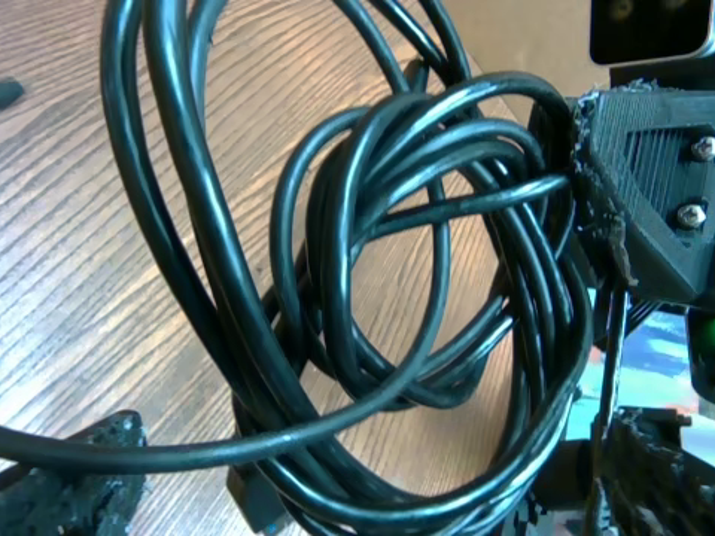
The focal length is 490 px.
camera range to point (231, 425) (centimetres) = 33.3
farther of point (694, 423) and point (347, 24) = point (347, 24)
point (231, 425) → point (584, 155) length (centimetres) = 29.2
